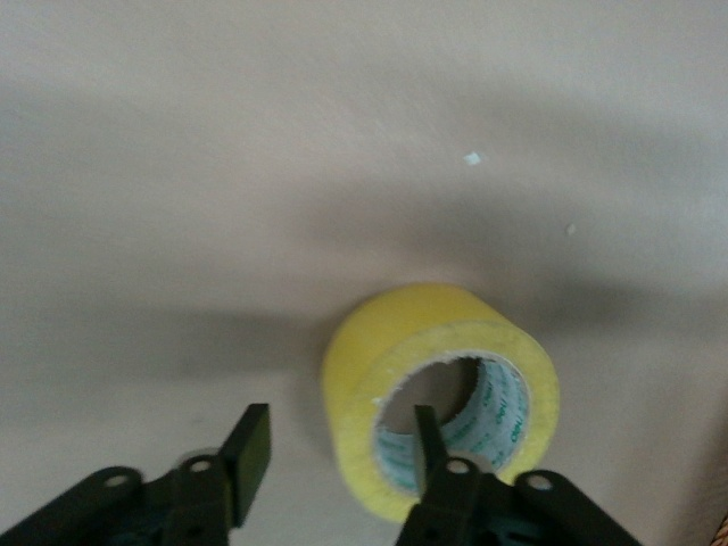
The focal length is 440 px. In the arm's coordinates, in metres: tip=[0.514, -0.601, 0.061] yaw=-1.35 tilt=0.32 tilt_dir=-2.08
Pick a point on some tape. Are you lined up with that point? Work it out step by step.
Tape: pixel (413, 327)
Spot straight below the gripper: (327, 401)
Offset right in the image ≈ 0.036 m
Offset up in the image ≈ 0.035 m
Image right, in the arm's axes = (cos(yaw), sin(yaw)) = (cos(-1.35), sin(-1.35)) = (0.219, -0.976)
Image up, in the arm's axes = (-sin(yaw), cos(yaw)) = (0.976, 0.219)
Move = offset right * image right + offset up * image up = 0.036 * (0.219, -0.976) + 0.035 * (0.976, 0.219) = (0.042, -0.027) m
New position = tip + move = (0.514, -0.601) + (0.042, -0.027) = (0.556, -0.628) m
Length of the move = sqrt(0.042^2 + (-0.027)^2) = 0.050 m
Lined up (within 0.02 m)? 0.050 >= 0.02, so no
